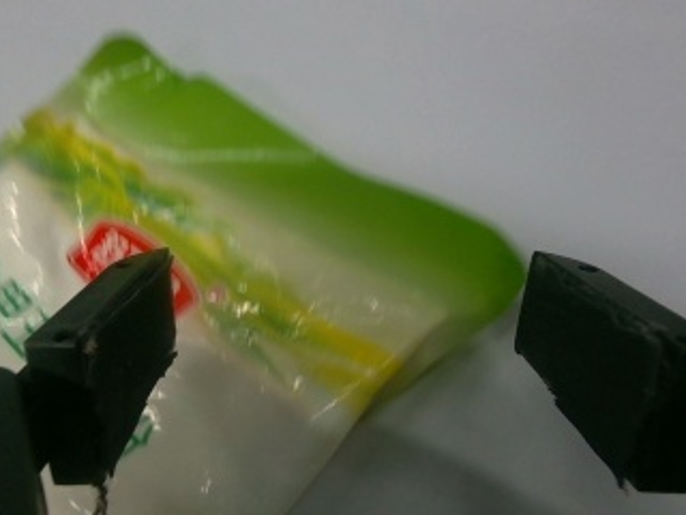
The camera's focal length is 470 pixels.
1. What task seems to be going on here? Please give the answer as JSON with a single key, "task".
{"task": "picking up or placing a plastic package"}
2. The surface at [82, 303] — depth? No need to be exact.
7 centimeters
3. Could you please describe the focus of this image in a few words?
Soft and somewhat blurry
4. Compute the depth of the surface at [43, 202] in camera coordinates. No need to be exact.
13 centimeters
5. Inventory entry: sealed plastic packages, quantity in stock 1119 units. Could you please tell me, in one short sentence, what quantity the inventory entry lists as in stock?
The entry lists 1119 units in stock.
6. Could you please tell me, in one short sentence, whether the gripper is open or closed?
The gripper is open.
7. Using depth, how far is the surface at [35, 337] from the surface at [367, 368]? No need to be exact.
7 centimeters
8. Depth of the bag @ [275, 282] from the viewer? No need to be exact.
12 centimeters
